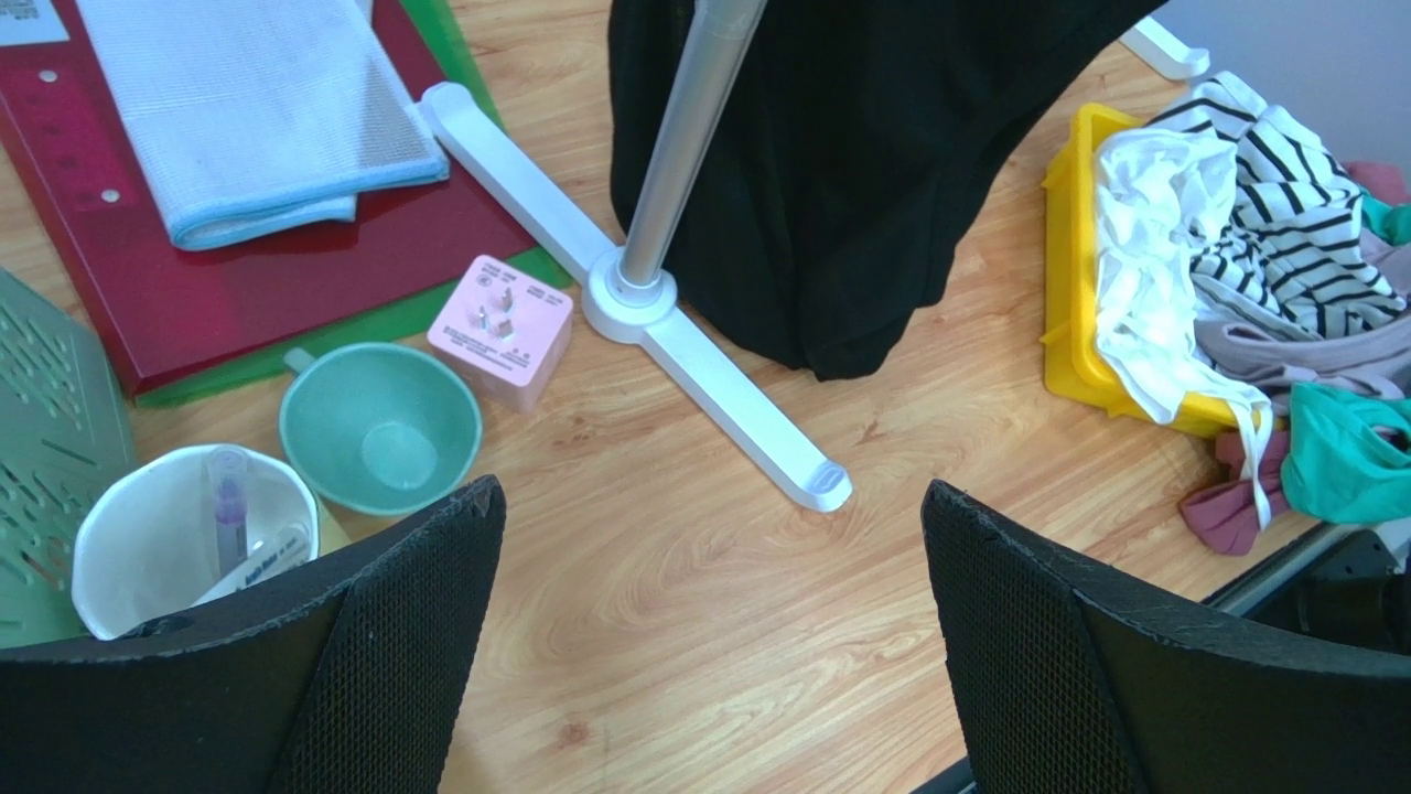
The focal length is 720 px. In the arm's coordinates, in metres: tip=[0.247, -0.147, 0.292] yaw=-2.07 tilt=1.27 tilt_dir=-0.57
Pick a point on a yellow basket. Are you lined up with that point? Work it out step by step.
Yellow basket: at (1080, 378)
Where the gripper would land if lowered straight down: (600, 618)
Gap right in the image ≈ 0.322 m
Gap up in the image ≈ 0.169 m
Image right, in the arm's axes = (cos(yaw), sin(yaw)) = (cos(-2.07), sin(-2.07)) = (-0.479, -0.878)
Image up, in the arm's axes = (-sin(yaw), cos(yaw)) = (0.878, -0.479)
Move = gap right × image right + gap up × image up = 0.322 × (-0.479, -0.878) + 0.169 × (0.878, -0.479) = (-0.006, -0.364) m
New position = tip + move = (0.247, -0.147) + (-0.006, -0.364) = (0.241, -0.511) m
Distance to move = √((-0.006)² + (-0.364)²) = 0.364 m
Lined up (within 0.02 m)? 0.364 ≥ 0.02, so no
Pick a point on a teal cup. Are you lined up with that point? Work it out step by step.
Teal cup: at (379, 411)
Where the gripper would land if lowered straight down: (600, 618)
Gap right in the image ≈ -0.132 m
Gap up in the image ≈ 0.106 m
Image right, in the arm's axes = (cos(yaw), sin(yaw)) = (cos(-2.07), sin(-2.07)) = (-0.479, -0.878)
Image up, in the arm's axes = (-sin(yaw), cos(yaw)) = (0.878, -0.479)
Move = gap right × image right + gap up × image up = -0.132 × (-0.479, -0.878) + 0.106 × (0.878, -0.479) = (0.156, 0.065) m
New position = tip + move = (0.247, -0.147) + (0.156, 0.065) = (0.403, -0.082) m
Distance to move = √(0.156² + 0.065²) = 0.169 m
Lined up (within 0.02 m)? 0.169 ≥ 0.02, so no
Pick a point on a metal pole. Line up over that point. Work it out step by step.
Metal pole: at (702, 86)
Where the gripper would land if lowered straight down: (600, 618)
Gap right in the image ≈ 0.010 m
Gap up in the image ≈ 0.186 m
Image right, in the arm's axes = (cos(yaw), sin(yaw)) = (cos(-2.07), sin(-2.07)) = (-0.479, -0.878)
Image up, in the arm's axes = (-sin(yaw), cos(yaw)) = (0.878, -0.479)
Move = gap right × image right + gap up × image up = 0.010 × (-0.479, -0.878) + 0.186 × (0.878, -0.479) = (0.159, -0.098) m
New position = tip + move = (0.247, -0.147) + (0.159, -0.098) = (0.406, -0.245) m
Distance to move = √(0.159² + (-0.098)²) = 0.187 m
Lined up before moving (within 0.02 m)? 0.187 ≥ 0.02, so no
